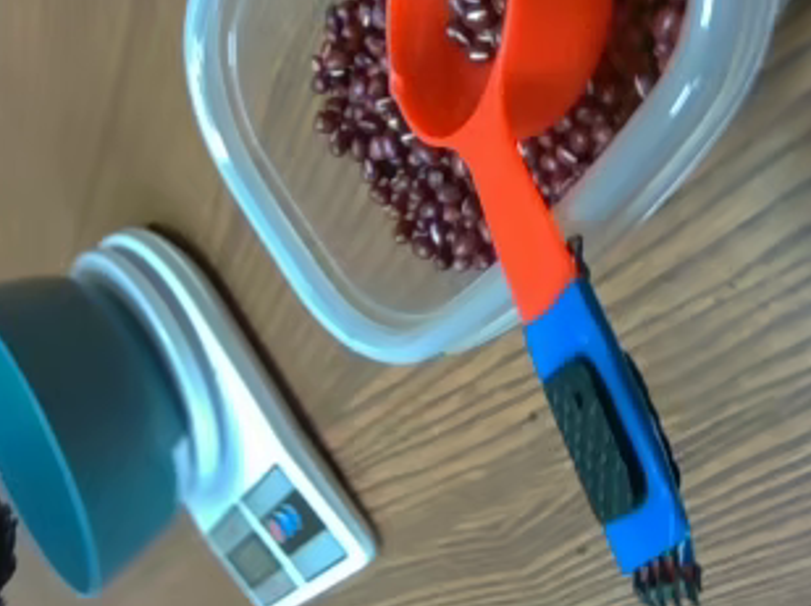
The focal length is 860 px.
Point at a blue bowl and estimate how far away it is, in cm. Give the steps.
Location: (61, 376)
Endpoints: (9, 281), (145, 545)
Apparent span = sqrt((145 - 9)^2 + (545 - 281)^2) = 297 px
True span ≈ 13.9 cm
Depth = focal length * true span / apparent span = 860 * 13.9 / 297 = 40.2 cm
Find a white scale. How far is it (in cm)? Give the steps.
Location: (276, 518)
Endpoints: (100, 242), (324, 591)
Apparent span = sqrt((324 - 100)^2 + (591 - 242)^2) = 415 px
True span ≈ 21.2 cm
Depth = focal length * true span / apparent span = 860 * 21.2 / 415 = 43.9 cm
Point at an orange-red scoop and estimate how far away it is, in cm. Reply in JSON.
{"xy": [505, 103], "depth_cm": 16.5}
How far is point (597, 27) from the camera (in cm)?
17.8
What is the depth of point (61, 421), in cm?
36.1
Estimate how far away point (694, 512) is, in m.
0.25
